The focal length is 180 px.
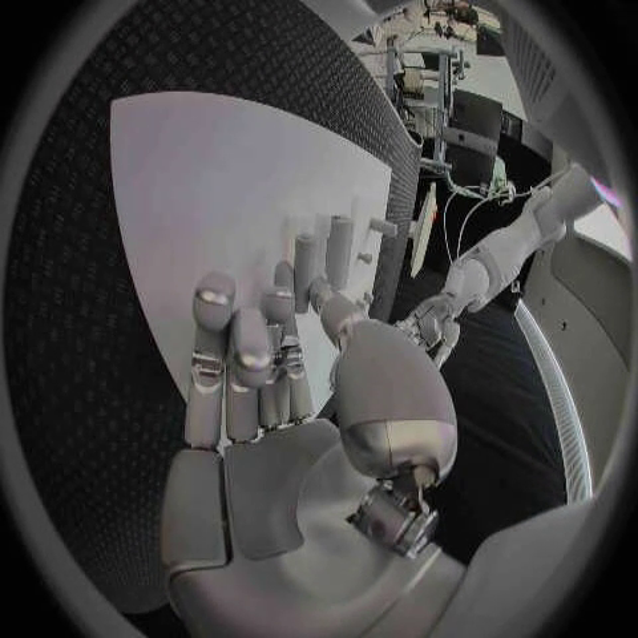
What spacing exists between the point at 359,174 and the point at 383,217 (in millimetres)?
135

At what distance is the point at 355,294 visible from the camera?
29.5cm

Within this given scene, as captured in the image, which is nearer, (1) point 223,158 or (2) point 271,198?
(1) point 223,158

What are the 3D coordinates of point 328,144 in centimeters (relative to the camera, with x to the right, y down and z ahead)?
(1.3, -13.1, 13.7)

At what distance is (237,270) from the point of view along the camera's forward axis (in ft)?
0.37

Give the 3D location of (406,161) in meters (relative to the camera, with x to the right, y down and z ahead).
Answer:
(0.229, -0.316, 0.348)

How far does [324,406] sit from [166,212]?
15.71 inches

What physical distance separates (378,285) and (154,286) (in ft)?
1.45

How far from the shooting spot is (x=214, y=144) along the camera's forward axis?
0.07m

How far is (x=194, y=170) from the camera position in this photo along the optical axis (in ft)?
0.23

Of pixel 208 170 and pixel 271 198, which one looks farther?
pixel 271 198

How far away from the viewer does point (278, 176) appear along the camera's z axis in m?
0.11

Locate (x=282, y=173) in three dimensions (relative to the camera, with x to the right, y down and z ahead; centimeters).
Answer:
(-2.3, -8.5, 11.3)

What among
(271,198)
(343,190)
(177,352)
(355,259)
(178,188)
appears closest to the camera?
(178,188)

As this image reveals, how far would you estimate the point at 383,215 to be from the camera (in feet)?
1.00

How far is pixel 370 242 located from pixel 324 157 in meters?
0.17

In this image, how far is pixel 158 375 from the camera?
0.09m

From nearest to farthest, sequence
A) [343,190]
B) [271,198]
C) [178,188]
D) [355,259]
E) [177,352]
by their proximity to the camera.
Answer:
[178,188] < [177,352] < [271,198] < [343,190] < [355,259]

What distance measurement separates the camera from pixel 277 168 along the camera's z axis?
0.353 feet

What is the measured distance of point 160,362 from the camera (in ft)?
0.29

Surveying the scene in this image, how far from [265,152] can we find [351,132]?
12.9cm

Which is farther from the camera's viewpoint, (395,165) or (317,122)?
(395,165)

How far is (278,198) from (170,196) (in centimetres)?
7.4
